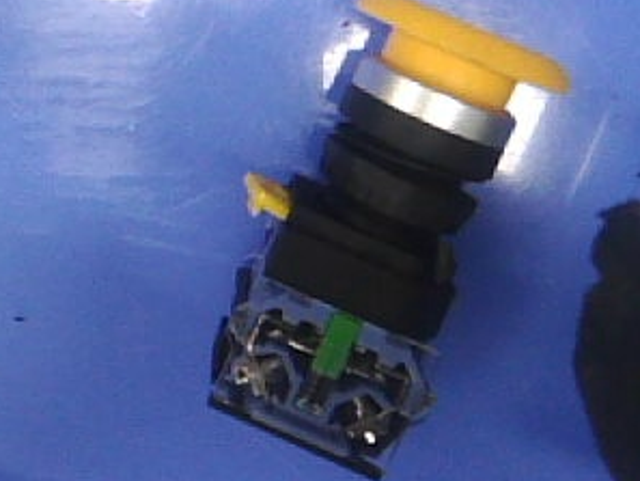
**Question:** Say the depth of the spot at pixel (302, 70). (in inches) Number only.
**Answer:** 7.9

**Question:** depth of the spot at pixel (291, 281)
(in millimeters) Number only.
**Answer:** 184

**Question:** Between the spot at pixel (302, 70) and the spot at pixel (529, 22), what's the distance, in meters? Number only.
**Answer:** 0.044

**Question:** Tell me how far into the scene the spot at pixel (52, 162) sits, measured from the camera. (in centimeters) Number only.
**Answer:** 20.2

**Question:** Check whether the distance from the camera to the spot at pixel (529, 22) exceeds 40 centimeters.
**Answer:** no

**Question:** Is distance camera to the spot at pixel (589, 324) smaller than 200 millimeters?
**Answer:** yes

